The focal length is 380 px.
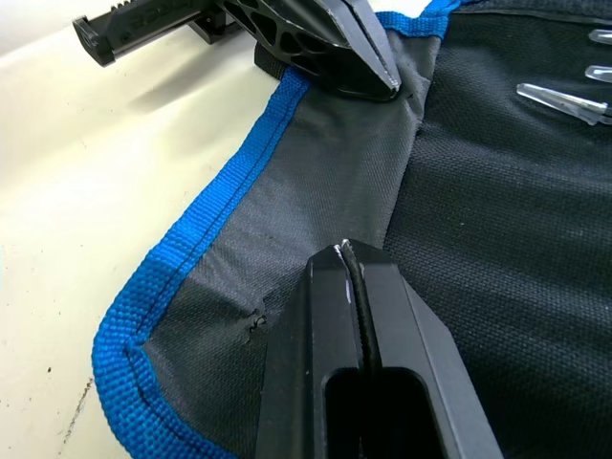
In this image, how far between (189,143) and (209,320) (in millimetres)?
74

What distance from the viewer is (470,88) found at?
0.125 m

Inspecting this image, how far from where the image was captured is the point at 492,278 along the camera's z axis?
9.2cm

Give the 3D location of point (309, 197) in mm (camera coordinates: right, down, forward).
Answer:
(1, -9, 116)

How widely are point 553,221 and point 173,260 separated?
99 millimetres

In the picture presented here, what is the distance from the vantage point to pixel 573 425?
0.072m

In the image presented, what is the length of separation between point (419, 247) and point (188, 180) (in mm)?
78

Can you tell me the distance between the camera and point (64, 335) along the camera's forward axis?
0.340ft

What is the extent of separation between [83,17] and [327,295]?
12.5 centimetres

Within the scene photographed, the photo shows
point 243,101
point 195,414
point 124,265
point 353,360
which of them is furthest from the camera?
point 243,101

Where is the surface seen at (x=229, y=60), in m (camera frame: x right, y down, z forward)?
(-0.032, -0.070, 0.157)

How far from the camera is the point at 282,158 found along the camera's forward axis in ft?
0.416

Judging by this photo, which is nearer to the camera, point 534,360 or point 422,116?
point 534,360

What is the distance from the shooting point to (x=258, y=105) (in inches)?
5.61

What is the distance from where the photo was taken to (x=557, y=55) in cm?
12.7

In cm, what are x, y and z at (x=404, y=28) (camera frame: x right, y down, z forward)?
(3.7, -7.5, 14.1)

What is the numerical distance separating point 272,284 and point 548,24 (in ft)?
0.442

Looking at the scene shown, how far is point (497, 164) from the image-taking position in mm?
110

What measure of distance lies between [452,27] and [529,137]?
0.188 feet

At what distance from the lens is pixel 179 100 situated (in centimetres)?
14.9

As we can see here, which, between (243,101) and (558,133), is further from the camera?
(243,101)

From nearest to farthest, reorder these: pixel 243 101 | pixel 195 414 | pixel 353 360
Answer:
pixel 353 360, pixel 195 414, pixel 243 101
